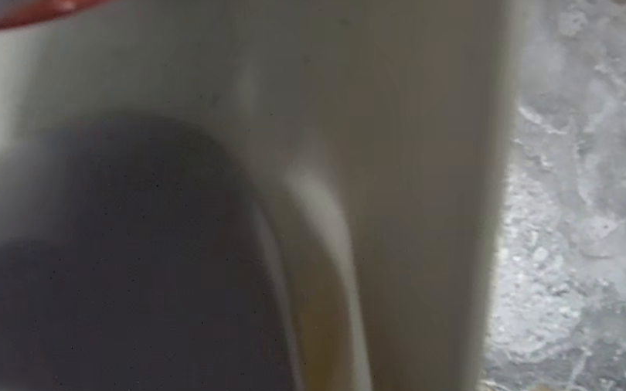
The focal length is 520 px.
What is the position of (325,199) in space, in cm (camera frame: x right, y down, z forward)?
(0.3, 0.0, 13.8)

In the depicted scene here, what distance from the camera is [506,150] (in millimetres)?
136

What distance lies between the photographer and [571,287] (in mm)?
154

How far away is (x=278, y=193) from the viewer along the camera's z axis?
13.6 centimetres

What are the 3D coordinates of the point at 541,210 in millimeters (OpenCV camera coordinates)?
(60, 3, 144)

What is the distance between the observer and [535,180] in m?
0.140

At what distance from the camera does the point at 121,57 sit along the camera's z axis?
4.68 inches

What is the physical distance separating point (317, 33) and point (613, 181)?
3.38 inches

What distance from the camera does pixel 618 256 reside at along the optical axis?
15.0 cm

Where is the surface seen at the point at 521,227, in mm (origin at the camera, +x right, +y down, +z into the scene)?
(55, 7, 146)

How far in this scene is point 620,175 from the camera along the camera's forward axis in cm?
14.1

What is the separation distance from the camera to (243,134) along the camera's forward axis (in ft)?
0.421

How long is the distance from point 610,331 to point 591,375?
0.015 m

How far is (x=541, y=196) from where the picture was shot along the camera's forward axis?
0.466 ft

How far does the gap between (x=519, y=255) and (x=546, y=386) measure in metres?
0.045
